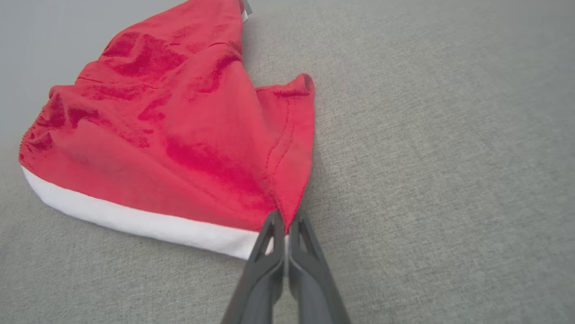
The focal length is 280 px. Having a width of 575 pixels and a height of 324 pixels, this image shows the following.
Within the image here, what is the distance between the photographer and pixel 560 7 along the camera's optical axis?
0.172 m

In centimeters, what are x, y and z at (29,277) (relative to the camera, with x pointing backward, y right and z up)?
(-17.6, -17.9, -7.9)

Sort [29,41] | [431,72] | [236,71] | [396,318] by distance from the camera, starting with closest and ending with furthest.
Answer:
[396,318] → [431,72] → [236,71] → [29,41]

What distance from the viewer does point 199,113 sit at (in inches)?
7.55

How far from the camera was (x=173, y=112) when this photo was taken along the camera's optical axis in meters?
0.202

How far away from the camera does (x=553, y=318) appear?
0.280 feet

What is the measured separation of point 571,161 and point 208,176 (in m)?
0.173

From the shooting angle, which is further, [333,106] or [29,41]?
[29,41]

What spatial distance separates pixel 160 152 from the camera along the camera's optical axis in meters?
0.188

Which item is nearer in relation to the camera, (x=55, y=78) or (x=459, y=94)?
(x=459, y=94)

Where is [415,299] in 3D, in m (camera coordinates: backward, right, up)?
(-0.102, 0.049, -0.053)

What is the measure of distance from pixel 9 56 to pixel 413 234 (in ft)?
3.007

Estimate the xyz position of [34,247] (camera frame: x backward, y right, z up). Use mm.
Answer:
(-193, -188, -63)

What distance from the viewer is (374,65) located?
0.629 ft

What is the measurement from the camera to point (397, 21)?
219mm

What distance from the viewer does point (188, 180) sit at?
0.166 metres

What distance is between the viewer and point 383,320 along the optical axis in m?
0.100

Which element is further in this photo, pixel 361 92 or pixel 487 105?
pixel 361 92

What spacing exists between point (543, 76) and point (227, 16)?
24.3cm

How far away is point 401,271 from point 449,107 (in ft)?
0.302

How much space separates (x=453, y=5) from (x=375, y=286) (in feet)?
0.679

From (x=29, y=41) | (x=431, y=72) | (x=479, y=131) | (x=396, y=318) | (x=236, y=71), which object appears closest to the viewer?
(x=396, y=318)

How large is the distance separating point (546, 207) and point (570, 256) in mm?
20
